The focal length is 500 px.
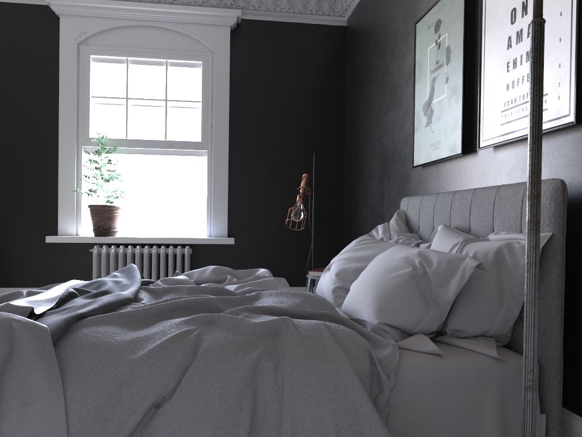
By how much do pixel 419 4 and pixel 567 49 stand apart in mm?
1987

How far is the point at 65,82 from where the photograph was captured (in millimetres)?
5496

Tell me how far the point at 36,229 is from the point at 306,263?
3075 mm

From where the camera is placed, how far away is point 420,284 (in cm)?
221

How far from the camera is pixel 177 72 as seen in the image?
5710 millimetres

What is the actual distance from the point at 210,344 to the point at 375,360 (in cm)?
63

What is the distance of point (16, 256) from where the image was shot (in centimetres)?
559

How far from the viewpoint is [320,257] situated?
6.06 meters

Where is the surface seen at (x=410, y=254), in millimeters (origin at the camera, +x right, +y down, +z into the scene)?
(545, 118, 2294)

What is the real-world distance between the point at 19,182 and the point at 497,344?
17.3ft

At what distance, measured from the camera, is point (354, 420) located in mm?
1721

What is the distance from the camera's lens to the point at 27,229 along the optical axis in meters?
5.60

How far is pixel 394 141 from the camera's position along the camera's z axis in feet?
14.2

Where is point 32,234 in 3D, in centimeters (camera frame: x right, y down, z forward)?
(-287, 7, 561)

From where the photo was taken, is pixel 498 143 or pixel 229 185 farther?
pixel 229 185

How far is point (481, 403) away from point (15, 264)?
525 centimetres

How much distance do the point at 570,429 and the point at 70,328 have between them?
2060mm

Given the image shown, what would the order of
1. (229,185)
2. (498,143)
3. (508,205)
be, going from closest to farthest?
(508,205) < (498,143) < (229,185)

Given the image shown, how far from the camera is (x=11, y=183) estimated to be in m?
5.57

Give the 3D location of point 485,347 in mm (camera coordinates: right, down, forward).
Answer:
(793, 485, 2058)

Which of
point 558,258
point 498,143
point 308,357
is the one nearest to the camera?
point 308,357

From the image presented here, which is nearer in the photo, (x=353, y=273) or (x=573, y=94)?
(x=573, y=94)

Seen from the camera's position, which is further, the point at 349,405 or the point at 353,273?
the point at 353,273
